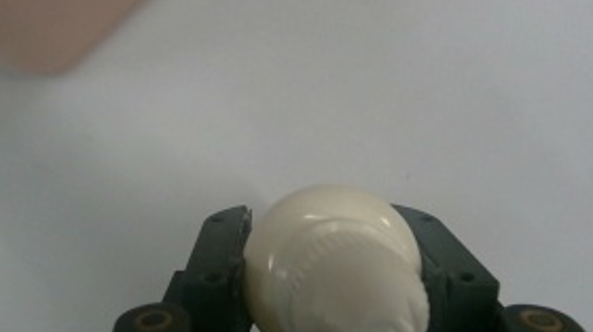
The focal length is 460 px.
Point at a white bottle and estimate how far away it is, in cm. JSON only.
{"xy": [333, 286], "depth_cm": 7.2}
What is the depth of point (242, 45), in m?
0.171
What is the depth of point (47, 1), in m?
0.131
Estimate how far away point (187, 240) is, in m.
0.168
